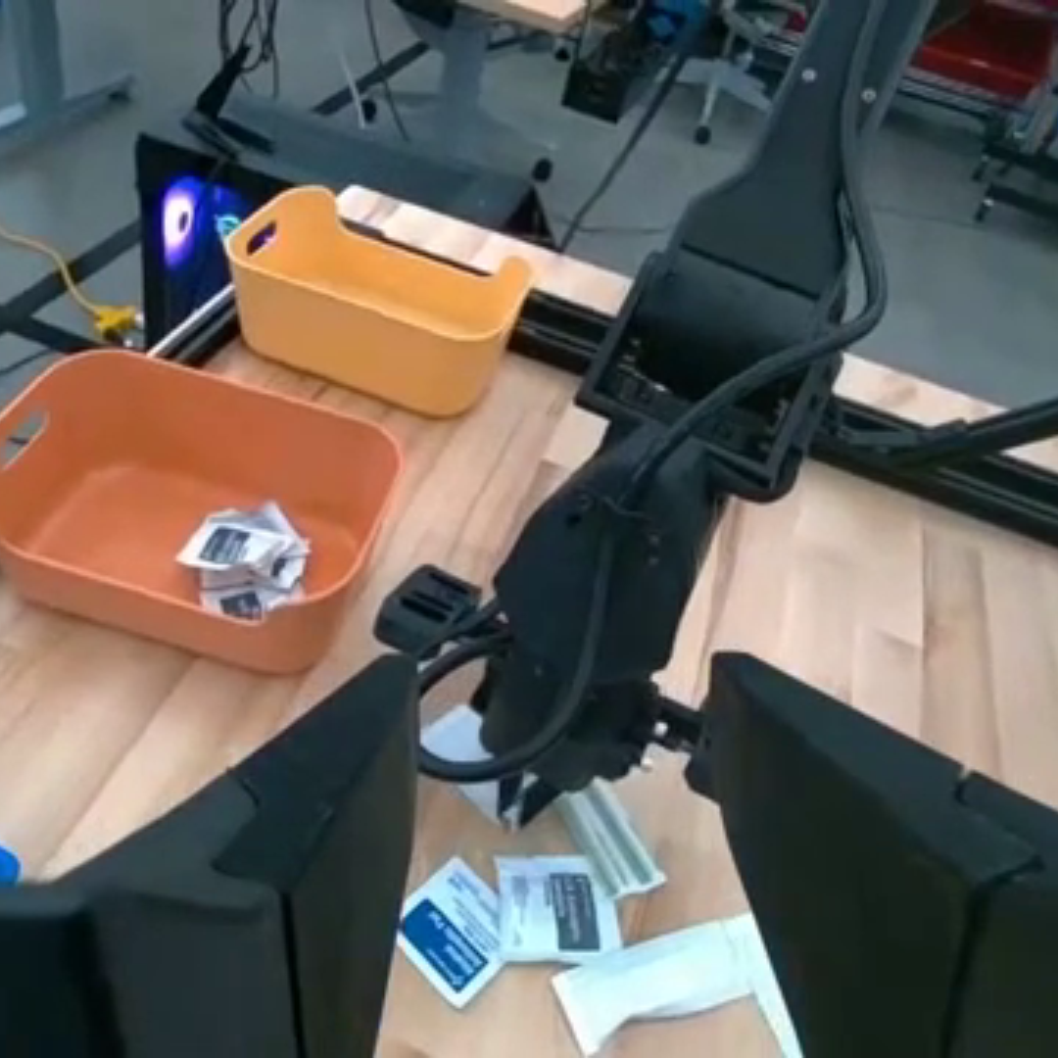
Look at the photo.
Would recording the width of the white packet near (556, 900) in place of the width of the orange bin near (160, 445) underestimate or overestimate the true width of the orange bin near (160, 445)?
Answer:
Underestimate
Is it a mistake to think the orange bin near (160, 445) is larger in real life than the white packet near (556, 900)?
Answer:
No
